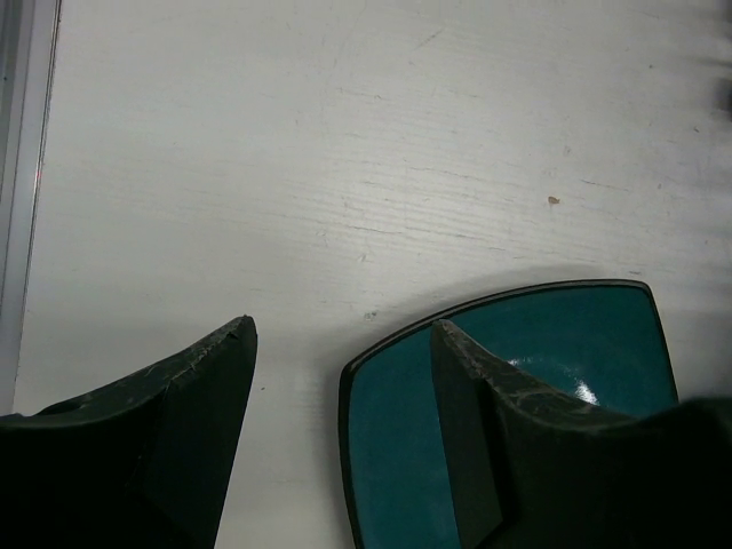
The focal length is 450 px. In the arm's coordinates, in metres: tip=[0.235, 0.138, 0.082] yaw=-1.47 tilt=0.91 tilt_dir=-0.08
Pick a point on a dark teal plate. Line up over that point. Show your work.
Dark teal plate: at (588, 336)
Spot straight below the gripper: (314, 313)
Gap right in the image: about 0.138 m
Gap up in the image: about -0.013 m
Image right, in the arm's axes = (cos(yaw), sin(yaw)) = (cos(-1.47), sin(-1.47)) = (0.101, -0.995)
Image up, in the arm's axes = (-sin(yaw), cos(yaw)) = (0.995, 0.101)
Move = gap right * image right + gap up * image up = 0.138 * (0.101, -0.995) + (-0.013) * (0.995, 0.101) = (0.001, -0.139) m
New position = tip + move = (0.235, 0.138) + (0.001, -0.139) = (0.236, -0.001) m
Distance to move = sqrt(0.001^2 + (-0.139)^2) = 0.139 m
Lined up to begin with (within 0.02 m)? 0.139 >= 0.02, so no
